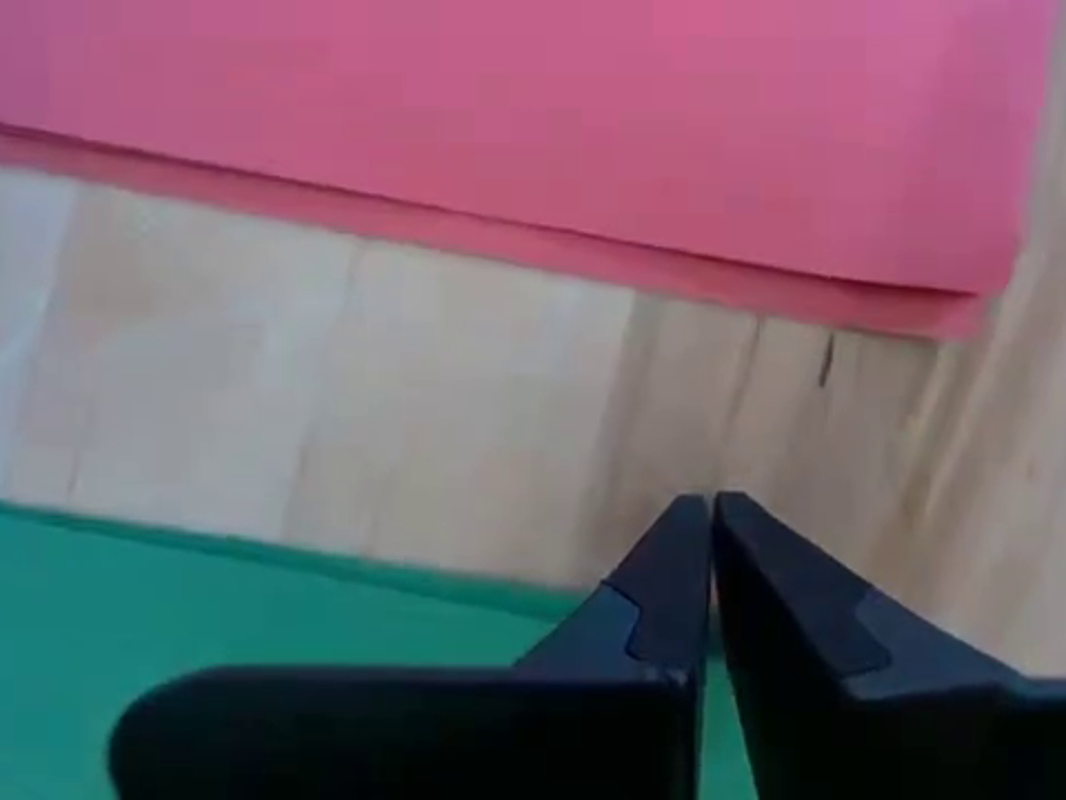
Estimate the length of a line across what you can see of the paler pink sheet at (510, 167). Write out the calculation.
Actual size ~ 16.4 cm
Endpoints: (49, 167), (1029, 167)
Size in pixels = 1029 - 49 = 980 px
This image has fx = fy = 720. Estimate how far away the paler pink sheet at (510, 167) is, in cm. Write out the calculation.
Depth = focal length * actual size / size in pixels = 720 * 16.4 / 980 = 12.0 cm
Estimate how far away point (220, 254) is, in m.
0.119
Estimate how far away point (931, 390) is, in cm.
12.2
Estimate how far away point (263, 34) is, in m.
0.118
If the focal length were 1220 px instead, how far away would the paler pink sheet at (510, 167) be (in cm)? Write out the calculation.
Depth = focal length * actual size / size in pixels = 1220 * 16.4 / 980 = 20.4 cm
